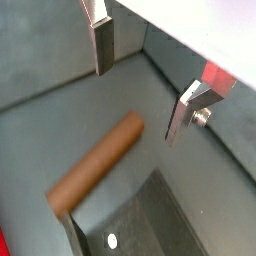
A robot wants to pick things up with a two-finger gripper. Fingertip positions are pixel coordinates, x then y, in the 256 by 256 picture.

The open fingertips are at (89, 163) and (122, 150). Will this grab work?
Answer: No

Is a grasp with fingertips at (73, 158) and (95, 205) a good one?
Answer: Yes

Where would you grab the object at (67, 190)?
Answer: [[90, 146], [113, 178]]

